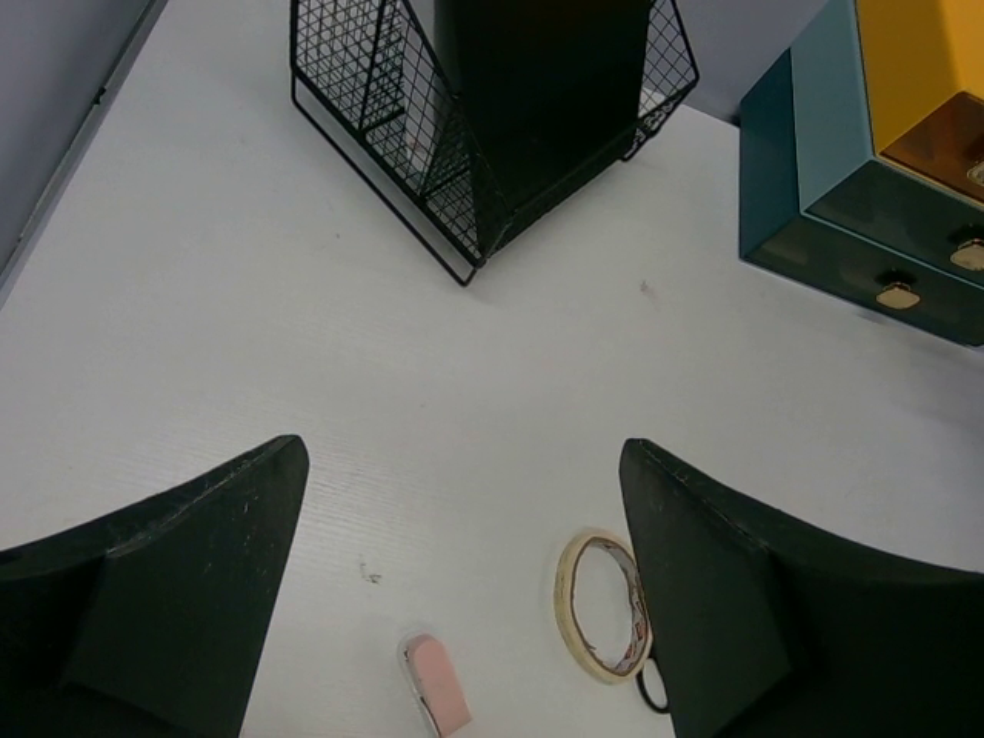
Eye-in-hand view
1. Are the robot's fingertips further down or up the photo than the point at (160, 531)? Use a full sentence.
In the photo, the robot's fingertips appear further up.
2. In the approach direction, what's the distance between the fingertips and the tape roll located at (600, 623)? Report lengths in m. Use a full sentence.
The approach-axis offset between the TCP and the tape roll located at (600, 623) is 0.063 meters.
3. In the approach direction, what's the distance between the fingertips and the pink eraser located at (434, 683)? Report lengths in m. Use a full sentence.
The approach-axis offset between the TCP and the pink eraser located at (434, 683) is 0.008 meters.
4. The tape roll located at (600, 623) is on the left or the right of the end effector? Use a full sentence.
In this image, the tape roll located at (600, 623) sits on the gripper's right.
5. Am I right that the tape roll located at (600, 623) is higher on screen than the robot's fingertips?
No.
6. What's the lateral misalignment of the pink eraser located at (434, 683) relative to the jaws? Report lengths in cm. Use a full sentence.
Compared with the fingertips, the pink eraser located at (434, 683) sits off to the side by 2.6 centimeters to the left.
